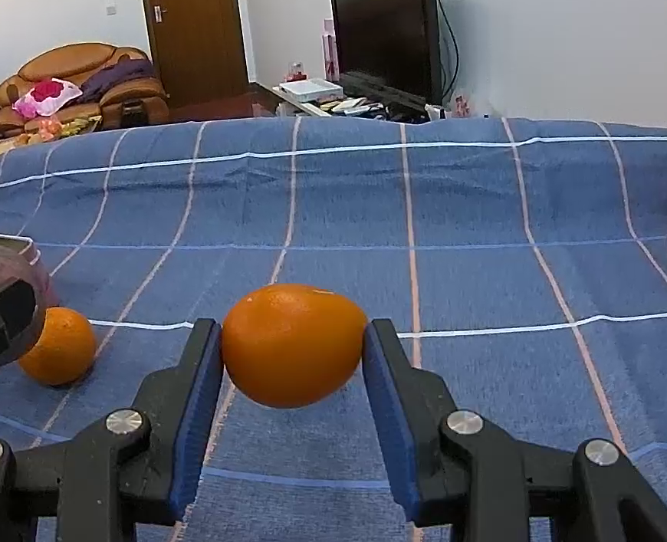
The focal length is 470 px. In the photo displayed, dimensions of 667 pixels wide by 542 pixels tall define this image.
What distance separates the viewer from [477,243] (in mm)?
320

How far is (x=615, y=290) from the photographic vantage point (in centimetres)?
25.7

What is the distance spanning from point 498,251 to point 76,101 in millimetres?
3406

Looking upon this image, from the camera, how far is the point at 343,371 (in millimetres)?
117

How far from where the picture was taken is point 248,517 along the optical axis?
0.164 meters

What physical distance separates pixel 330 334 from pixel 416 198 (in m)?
0.247

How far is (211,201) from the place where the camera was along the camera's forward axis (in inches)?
14.50

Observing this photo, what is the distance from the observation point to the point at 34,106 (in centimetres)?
264.1

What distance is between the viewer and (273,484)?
177 mm

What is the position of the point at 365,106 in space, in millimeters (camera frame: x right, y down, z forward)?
(133, -644, 1774)

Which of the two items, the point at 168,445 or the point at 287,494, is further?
the point at 287,494

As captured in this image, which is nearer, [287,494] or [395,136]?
[287,494]

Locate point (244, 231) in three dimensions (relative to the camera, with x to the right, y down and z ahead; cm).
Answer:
(-6.7, -3.0, 35.0)

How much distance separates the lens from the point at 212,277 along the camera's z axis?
304mm

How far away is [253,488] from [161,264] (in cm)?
19.5

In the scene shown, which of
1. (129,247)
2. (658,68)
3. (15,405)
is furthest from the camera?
(658,68)

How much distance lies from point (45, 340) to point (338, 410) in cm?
15.0

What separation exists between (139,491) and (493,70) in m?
1.562

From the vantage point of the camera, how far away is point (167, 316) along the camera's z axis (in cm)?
27.2

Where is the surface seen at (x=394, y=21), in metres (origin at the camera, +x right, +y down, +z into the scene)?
(0.237, -0.887, 1.520)

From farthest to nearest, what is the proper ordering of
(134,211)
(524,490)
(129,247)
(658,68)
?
(658,68)
(134,211)
(129,247)
(524,490)

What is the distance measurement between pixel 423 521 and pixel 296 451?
13.0 centimetres

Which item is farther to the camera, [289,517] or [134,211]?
[134,211]
